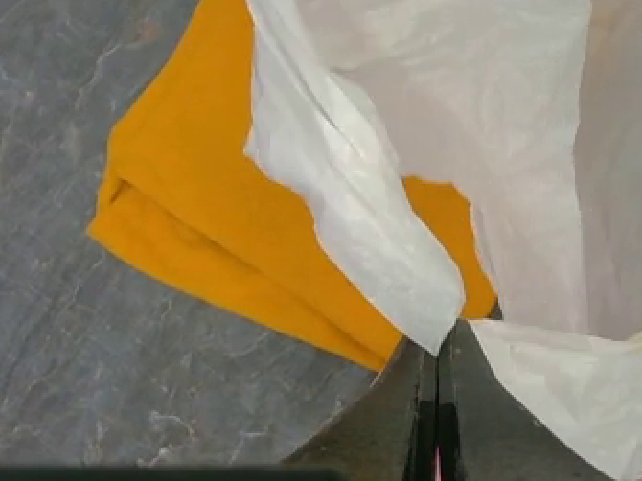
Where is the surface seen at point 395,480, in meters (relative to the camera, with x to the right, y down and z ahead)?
(0.008, 0.024, 0.076)

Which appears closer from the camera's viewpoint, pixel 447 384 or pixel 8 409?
pixel 447 384

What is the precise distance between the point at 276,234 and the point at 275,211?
0.012 m

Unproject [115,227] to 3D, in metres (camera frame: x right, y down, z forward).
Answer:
(-0.109, -0.007, 0.429)

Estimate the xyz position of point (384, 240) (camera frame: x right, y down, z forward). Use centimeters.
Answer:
(1.1, 0.0, 12.7)

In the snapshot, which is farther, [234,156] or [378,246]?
[234,156]

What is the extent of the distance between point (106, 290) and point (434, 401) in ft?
1.175

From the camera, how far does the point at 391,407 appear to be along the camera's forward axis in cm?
10.0

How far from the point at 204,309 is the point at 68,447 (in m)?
0.104

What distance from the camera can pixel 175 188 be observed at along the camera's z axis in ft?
1.364

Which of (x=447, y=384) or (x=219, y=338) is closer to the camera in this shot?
(x=447, y=384)

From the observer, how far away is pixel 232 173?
1.344 ft

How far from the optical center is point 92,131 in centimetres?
46.3

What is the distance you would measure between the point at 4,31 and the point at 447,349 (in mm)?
456

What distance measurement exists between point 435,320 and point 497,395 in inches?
0.93

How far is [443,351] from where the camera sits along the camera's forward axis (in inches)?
4.96

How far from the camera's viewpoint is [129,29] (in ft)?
1.541

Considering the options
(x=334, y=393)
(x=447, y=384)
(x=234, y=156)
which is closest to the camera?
(x=447, y=384)

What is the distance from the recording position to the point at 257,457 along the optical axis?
1.273 ft

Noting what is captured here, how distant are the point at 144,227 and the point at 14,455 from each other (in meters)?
0.142

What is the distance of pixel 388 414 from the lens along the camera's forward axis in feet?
0.320

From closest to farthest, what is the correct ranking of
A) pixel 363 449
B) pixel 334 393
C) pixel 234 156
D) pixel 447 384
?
pixel 363 449 < pixel 447 384 < pixel 334 393 < pixel 234 156

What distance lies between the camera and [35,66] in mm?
487
